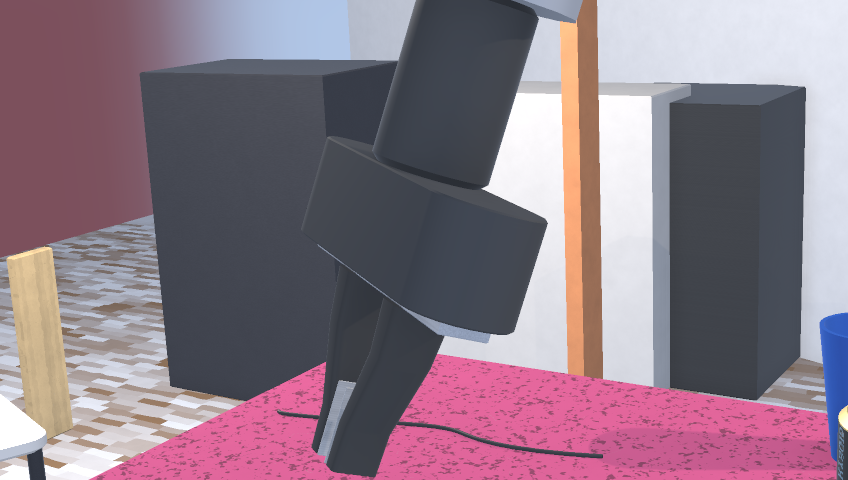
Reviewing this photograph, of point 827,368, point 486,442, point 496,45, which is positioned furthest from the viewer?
point 486,442

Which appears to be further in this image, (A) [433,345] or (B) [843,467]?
(B) [843,467]

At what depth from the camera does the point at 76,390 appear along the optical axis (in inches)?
153.11

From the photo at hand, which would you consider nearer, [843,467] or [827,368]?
[843,467]

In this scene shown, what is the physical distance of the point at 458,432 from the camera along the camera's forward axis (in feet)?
3.07

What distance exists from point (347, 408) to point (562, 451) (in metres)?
0.39

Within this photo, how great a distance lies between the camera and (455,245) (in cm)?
46.3

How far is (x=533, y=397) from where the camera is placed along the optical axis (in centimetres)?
100.6

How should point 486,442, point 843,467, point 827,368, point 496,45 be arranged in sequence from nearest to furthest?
point 496,45
point 843,467
point 827,368
point 486,442

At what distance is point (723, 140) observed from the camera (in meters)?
3.41

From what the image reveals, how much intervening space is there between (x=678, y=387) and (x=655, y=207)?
561 mm

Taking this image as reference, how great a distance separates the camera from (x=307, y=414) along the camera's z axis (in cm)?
98.4

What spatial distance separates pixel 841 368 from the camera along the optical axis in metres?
0.83

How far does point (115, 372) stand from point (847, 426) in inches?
142.58

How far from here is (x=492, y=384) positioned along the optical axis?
104.0cm

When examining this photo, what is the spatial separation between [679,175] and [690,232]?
163mm

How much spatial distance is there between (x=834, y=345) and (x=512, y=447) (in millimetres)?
233

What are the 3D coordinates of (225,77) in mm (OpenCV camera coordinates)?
(-549, -449, 3489)

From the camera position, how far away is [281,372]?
11.869 feet

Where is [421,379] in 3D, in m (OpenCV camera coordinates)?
(-0.001, 0.058, 0.521)

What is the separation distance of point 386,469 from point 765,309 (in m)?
2.82

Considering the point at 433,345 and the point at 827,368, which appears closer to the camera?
the point at 433,345

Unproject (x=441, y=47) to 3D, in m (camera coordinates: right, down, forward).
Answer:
(0.007, -0.076, 0.501)
